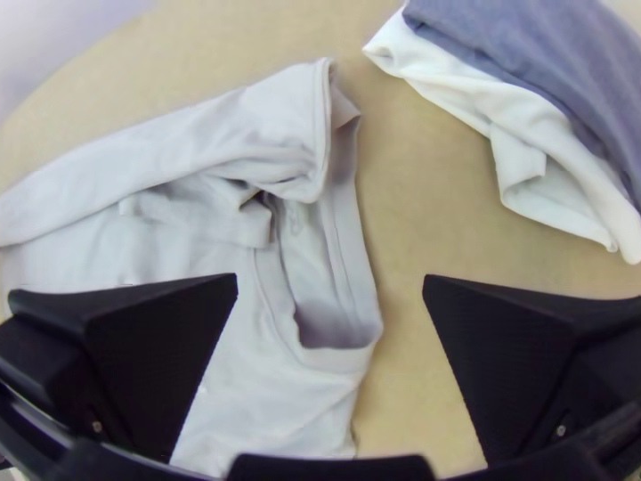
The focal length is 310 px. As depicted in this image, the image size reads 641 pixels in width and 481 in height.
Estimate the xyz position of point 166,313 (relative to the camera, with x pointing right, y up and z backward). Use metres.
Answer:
(-0.038, -0.019, -0.068)

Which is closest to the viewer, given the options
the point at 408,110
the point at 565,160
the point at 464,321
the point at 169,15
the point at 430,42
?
the point at 464,321

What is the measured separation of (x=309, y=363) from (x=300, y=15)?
30.4 cm

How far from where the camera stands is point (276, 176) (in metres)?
0.19

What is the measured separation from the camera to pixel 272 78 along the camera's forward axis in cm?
19.7

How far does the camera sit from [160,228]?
0.24 m

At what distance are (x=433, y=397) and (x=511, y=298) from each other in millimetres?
193

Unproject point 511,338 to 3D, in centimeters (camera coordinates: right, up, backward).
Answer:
(4.4, -2.4, -5.9)

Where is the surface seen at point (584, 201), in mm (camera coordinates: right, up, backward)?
(195, 22, -163)

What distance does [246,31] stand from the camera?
0.24 metres

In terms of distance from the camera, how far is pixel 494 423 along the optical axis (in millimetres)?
62

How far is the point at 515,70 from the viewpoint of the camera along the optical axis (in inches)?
6.12

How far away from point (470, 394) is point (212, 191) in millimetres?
213

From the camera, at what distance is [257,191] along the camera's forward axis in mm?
208

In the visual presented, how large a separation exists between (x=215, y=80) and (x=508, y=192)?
0.27m

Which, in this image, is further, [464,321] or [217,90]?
[217,90]

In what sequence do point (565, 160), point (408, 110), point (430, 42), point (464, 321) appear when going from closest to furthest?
point (464, 321) → point (565, 160) → point (430, 42) → point (408, 110)

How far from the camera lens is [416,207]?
213 mm

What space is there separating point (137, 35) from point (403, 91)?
1.073ft

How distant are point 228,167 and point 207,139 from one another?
0.03 m

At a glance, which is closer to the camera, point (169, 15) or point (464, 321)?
point (464, 321)

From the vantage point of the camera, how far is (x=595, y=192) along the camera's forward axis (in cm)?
14.9
